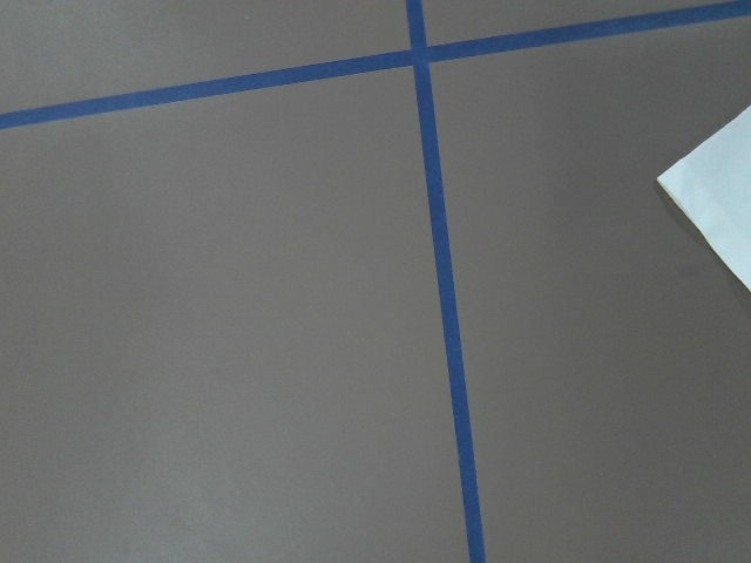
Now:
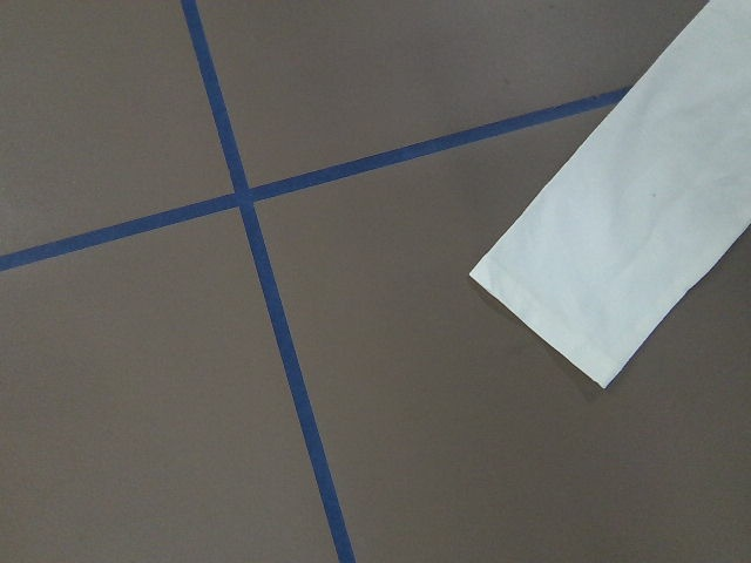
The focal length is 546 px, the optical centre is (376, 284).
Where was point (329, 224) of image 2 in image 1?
[508, 99]
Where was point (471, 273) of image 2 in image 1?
[659, 178]
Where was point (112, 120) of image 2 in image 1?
out of view
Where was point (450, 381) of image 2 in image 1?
[609, 291]
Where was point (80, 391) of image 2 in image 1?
[231, 234]
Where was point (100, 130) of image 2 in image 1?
out of view
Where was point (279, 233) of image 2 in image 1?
[452, 102]
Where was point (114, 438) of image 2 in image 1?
[258, 286]
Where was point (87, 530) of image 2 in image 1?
[224, 368]
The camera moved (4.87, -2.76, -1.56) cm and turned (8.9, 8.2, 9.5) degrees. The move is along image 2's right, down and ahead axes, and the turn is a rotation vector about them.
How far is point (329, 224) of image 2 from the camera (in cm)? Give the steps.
In image 1: (508, 99)
Lens distortion: small
Corrected for the turn = (508, 99) rotated by (-8.9, -8.2, -9.5) degrees = (401, 180)
Disparity in x = 401 - 329 = 72 px
Pixels from centre = 401 - 376 = 25 px
Depth = (focal length · move right - pixels from centre · move ahead) / disparity = (546 · 4.87 - 25 · (-1.56)) / 72 = (2659.02 - (-39)) / 72 = 2698.02 / 72 = 37.5 cm
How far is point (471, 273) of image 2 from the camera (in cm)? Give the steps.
In image 1: (659, 178)
Lens distortion: small
Corrected for the turn = (659, 178) rotated by (-8.9, -8.2, -9.5) degrees = (549, 232)
Disparity in x = 549 - 471 = 78 px
Pixels from centre = 549 - 376 = 173 px
Depth = (focal length · move right - pixels from centre · move ahead) / disparity = (546 · 4.87 - 173 · (-1.56)) / 78 = (2659.02 - (-269.88)) / 78 = 2928.9 / 78 = 37.6 cm
